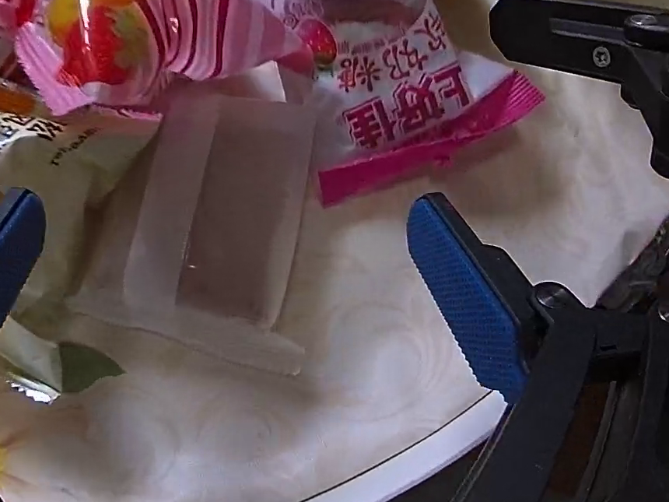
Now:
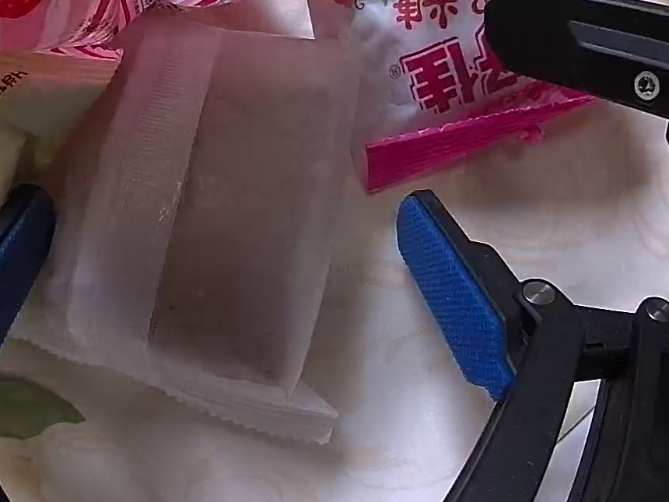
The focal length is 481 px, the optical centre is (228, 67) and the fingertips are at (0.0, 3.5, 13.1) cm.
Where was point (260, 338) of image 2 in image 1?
[251, 301]
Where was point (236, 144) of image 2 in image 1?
[233, 171]
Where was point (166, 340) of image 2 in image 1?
[186, 303]
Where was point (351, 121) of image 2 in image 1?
[308, 156]
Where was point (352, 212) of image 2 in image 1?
[312, 220]
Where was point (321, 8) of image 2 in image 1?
[290, 79]
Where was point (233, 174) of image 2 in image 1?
[230, 194]
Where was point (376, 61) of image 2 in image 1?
[326, 115]
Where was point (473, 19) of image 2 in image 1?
[391, 84]
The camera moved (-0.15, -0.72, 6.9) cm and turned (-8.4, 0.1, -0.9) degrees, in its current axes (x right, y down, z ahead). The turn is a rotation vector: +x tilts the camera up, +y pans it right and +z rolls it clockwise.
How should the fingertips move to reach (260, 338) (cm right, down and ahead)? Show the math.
In image 1: (251, 301)
Lens distortion: large, but it has little effect on this depth
Corrected for the turn = (251, 301) rotated by (8.4, -0.1, 0.9) degrees = (246, 219)
Disparity in y = 219 − 338 = -119 px
Pixels from centre = 219 − 67 = 152 px
Depth = (focal length × move down − pixels from centre × move ahead) / disparity = (481 × (-0.72) − 152 × 6.9) / (-119) = (-346.32 − 1048.8) / (-119) = -1395.12 / (-119) = 11.7 cm
Right of the camera ≈ 0.9 cm
Down from the camera ≈ 7.4 cm
From the fingertips = (right, down, depth) − fingertips = (0.9, 7.4, 11.7) − (0.0, 3.5, 13.1) = (0.9, 3.9, -1.4) cm
If I closed now, would that point be between the fingertips? no
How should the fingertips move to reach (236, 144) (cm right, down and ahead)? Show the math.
In image 1: (233, 171)
Lens distortion: small
Corrected for the turn = (233, 171) rotated by (8.4, -0.1, 0.9) degrees = (231, 99)
Disparity in y = 99 − 144 = -45 px
Pixels from centre = 99 − 67 = 32 px
Depth = (focal length × move down − pixels from centre × move ahead) / disparity = (481 × (-0.72) − 32 × 6.9) / (-45) = (-346.32 − 220.8) / (-45) = -567.12 / (-45) = 12.6 cm
Right of the camera = (x − centre x) × depth / focal length = (236 − 228) × 12.6 / 481 = 0.2 cm
Down from the camera = (y − centre y) × depth / focal length = (144 − 67) × 12.6 / 481 = 2.0 cm
From the fingertips = (right, down, depth) − fingertips = (0.2, 2.0, 12.6) − (0.0, 3.5, 13.1) = (0.2, -1.5, -0.5) cm
If I closed now, would that point be between the fingertips? maybe
